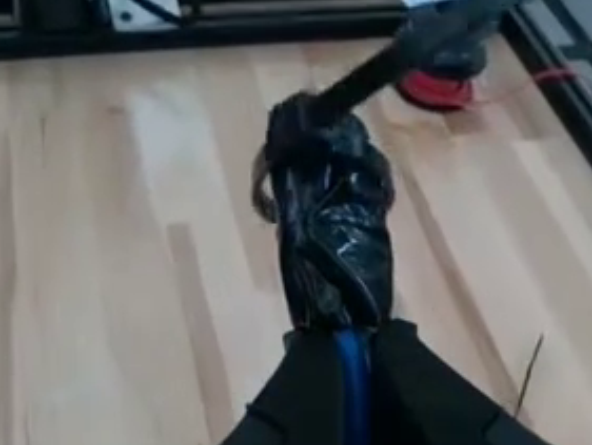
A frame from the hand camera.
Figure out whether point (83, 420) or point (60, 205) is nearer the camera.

point (83, 420)

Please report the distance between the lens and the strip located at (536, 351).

40.3 centimeters

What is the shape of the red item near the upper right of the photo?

The red item appears rounded.

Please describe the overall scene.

A dark gripper at the bottom of the view holds a glossy black, wrinkled object above a light wooden surface. A dark, elongated item extends from the top of that object towards the upper right, near something red with a thin red strand. Dark frame bars run along the top and right edges of the surface.

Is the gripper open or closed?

Closed around an object.

